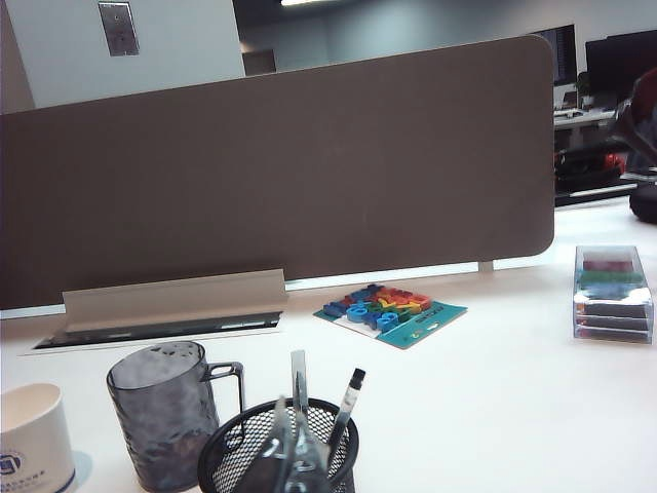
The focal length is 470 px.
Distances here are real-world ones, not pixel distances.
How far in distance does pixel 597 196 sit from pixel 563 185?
0.078 meters

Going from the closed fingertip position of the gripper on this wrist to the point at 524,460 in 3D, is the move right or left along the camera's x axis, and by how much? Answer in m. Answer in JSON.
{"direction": "right", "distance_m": 0.154}

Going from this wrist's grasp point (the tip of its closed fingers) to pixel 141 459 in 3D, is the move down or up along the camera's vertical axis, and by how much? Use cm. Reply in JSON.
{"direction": "down", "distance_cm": 13.2}

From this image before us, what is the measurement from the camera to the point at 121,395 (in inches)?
13.85

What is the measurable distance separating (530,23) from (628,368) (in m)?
4.343

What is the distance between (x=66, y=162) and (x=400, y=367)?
0.602 meters

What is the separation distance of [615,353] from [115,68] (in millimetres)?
2217

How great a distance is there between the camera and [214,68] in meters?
2.330

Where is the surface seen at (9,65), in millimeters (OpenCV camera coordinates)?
(-1290, -714, 1850)

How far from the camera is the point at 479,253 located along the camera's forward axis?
740 millimetres

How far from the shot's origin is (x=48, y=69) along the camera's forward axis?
1934 mm

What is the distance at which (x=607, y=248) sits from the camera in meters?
0.663

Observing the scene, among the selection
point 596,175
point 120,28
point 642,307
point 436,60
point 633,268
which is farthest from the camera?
point 120,28

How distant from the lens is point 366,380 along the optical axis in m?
0.496

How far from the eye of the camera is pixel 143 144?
0.719 m

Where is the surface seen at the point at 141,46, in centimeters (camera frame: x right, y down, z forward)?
(-87.5, -89.8, 212.5)

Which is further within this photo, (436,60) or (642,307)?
(436,60)

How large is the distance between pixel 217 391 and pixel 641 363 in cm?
43.6

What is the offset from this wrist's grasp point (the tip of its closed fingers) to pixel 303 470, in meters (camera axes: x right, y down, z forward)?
(0.003, 0.002, -0.014)

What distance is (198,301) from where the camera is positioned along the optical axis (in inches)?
29.56

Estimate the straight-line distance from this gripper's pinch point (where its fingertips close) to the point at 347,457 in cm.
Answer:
18.2

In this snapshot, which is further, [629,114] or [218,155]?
[218,155]

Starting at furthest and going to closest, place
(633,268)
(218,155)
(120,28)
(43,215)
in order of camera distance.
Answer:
(120,28) → (43,215) → (218,155) → (633,268)

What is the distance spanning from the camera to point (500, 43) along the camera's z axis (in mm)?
644

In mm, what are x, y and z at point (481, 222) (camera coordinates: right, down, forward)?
(228, -35, 724)

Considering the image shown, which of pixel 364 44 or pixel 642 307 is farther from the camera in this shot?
pixel 364 44

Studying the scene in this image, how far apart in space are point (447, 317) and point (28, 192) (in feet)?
2.234
